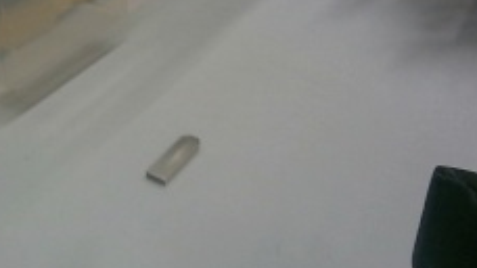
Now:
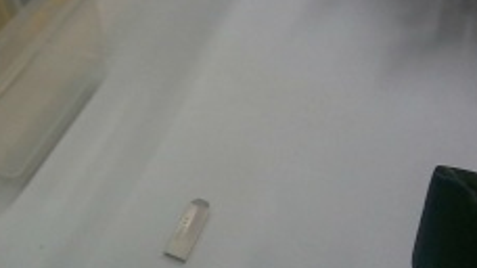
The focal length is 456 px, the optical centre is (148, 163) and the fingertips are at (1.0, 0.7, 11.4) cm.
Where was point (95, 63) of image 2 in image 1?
[115, 23]
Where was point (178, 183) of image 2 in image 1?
[173, 121]
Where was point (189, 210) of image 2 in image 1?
[179, 145]
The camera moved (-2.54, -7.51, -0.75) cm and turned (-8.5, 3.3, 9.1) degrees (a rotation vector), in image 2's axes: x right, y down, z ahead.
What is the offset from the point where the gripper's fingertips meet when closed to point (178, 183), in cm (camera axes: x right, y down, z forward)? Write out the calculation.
Same point in image 1: (173, 121)
Lens distortion: small
With the camera's turn undone = (173, 121) rotated by (8.5, -3.3, -9.1) degrees = (134, 50)
Parallax in y = 50 − 183 = -133 px
Pixels from centre = 50 − 163 = -113 px
Depth = (focal length × move down − pixels from centre × move ahead) / parallax = (456 × (-7.51) − (-113) × (-0.75)) / (-133) = (-3424.56 − 84.75) / (-133) = -3509.31 / (-133) = 26.4 cm
Right of the camera = (x − centre x) × depth / focal length = (178 − 148) × 26.4 / 456 = 1.7 cm
Down from the camera = (y − centre y) × depth / focal length = (183 − 163) × 26.4 / 456 = 1.2 cm
From the fingertips = (right, down, depth) − fingertips = (1.7, 1.2, 26.4) − (1.0, 0.7, 11.4) = (0.7, 0.5, 15.0) cm
Between the fingers? no
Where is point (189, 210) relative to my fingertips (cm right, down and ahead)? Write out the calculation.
Same point in image 1: (179, 145)
Lens distortion: small
With the camera's turn undone = (179, 145) rotated by (8.5, -3.3, -9.1) degrees = (144, 74)
Parallax in y = 74 − 210 = -136 px
Pixels from centre = 74 − 163 = -89 px
Depth = (focal length × move down − pixels from centre × move ahead) / parallax = (456 × (-7.51) − (-89) × (-0.75)) / (-136) = (-3424.56 − 66.75) / (-136) = -3491.31 / (-136) = 25.7 cm
Right of the camera = (x − centre x) × depth / focal length = (189 − 148) × 25.7 / 456 = 2.3 cm
Down from the camera = (y − centre y) × depth / focal length = (210 − 163) × 25.7 / 456 = 2.6 cm
From the fingertips = (right, down, depth) − fingertips = (2.3, 2.6, 25.7) − (1.0, 0.7, 11.4) = (1.3, 1.9, 14.3) cm
Between the fingers? no
